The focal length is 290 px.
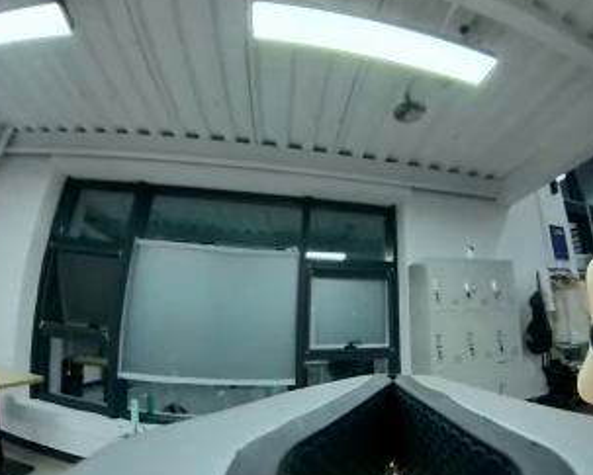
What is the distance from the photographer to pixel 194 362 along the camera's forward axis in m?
2.537

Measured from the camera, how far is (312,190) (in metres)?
2.876

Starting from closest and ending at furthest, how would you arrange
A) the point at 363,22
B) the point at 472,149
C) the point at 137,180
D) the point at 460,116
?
the point at 363,22 < the point at 460,116 < the point at 472,149 < the point at 137,180

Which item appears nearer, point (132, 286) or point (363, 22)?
point (363, 22)

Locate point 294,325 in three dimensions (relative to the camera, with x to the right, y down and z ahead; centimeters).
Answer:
(-3.6, 78.5, 263.5)

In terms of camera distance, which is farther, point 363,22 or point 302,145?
point 302,145

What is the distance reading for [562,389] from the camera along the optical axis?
190.0 centimetres

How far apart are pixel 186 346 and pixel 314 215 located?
5.536 feet

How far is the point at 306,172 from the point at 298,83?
859 millimetres

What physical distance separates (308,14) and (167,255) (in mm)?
2381

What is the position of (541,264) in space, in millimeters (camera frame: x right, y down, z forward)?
(2653, 327, 2507)

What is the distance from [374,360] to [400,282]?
2.564 feet

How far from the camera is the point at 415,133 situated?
2.257 metres

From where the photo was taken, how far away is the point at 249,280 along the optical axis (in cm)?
275.3

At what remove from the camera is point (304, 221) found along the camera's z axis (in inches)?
115.23

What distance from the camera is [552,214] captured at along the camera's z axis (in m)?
2.720

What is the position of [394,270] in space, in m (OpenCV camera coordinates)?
(0.939, 0.332, 2.753)

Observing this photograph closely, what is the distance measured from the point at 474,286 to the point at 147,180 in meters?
3.164

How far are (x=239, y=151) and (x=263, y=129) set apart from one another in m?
0.312

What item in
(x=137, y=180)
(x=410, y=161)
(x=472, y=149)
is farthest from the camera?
(x=137, y=180)

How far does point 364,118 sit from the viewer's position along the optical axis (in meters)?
2.180

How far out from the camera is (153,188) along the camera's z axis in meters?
3.025

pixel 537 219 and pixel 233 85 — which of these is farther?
pixel 537 219
